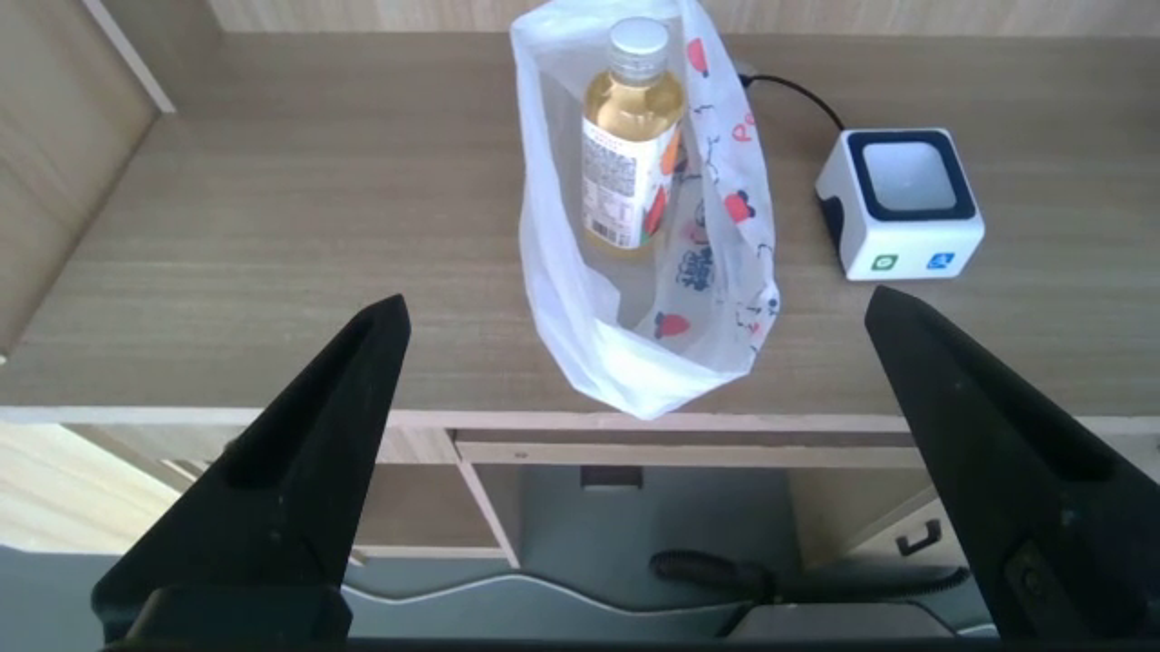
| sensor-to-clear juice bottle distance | 39 cm |
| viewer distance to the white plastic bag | 46 cm |
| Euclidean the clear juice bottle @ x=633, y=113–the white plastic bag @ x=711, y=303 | 16 cm |
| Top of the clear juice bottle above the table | 18 cm |
